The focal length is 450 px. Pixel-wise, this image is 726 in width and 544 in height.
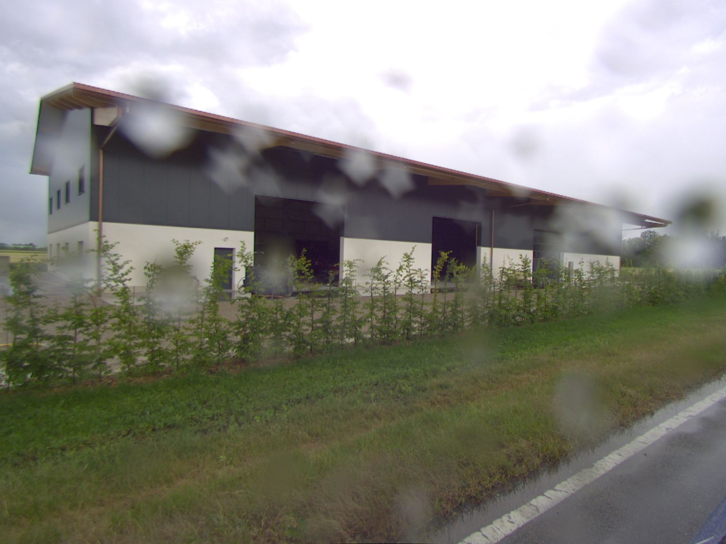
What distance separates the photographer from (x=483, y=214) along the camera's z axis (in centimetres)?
3674

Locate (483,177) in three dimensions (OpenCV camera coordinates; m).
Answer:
(7.70, -5.82, 28.45)

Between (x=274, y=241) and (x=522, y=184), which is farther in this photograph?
(x=274, y=241)

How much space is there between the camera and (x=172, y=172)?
72.0 feet

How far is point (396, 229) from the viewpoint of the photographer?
3090cm

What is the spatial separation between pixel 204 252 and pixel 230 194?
3.17 m

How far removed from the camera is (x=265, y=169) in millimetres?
24827

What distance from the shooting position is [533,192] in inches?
1323

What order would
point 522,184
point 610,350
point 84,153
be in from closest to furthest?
1. point 610,350
2. point 84,153
3. point 522,184

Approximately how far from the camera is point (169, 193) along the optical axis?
21883 mm

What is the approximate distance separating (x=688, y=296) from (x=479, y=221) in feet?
60.9

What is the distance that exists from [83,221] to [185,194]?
4.51m

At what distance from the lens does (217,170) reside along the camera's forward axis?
76.2ft

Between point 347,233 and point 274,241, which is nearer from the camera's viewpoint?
point 347,233

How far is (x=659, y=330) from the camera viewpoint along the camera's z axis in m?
11.8

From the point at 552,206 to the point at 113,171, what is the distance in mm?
37741

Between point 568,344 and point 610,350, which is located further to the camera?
point 568,344

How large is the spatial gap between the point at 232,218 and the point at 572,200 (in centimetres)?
2899

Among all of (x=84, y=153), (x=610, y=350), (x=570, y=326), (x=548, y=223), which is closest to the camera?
(x=610, y=350)

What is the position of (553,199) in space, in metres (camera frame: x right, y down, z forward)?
(17.06, -6.22, 39.53)

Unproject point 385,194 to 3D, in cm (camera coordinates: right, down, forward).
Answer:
(156, -500, 3019)

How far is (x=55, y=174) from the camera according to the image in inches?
1276

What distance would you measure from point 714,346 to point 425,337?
508cm
